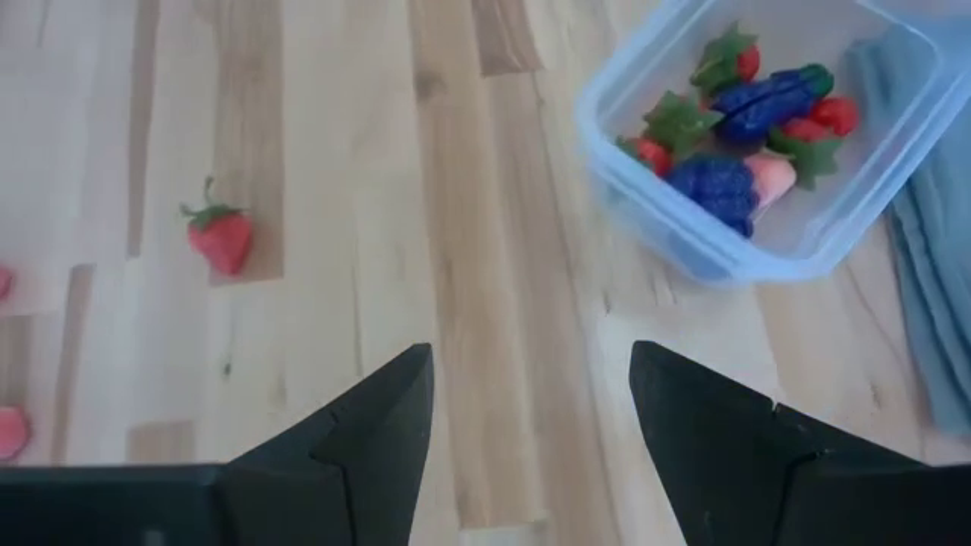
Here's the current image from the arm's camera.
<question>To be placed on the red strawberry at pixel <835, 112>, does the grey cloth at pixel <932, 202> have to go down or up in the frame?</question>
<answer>Up.</answer>
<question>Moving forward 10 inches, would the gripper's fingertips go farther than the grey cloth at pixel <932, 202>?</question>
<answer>Yes.</answer>
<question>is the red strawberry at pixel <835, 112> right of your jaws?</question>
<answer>Yes.</answer>
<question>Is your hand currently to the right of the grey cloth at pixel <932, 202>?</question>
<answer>No.</answer>
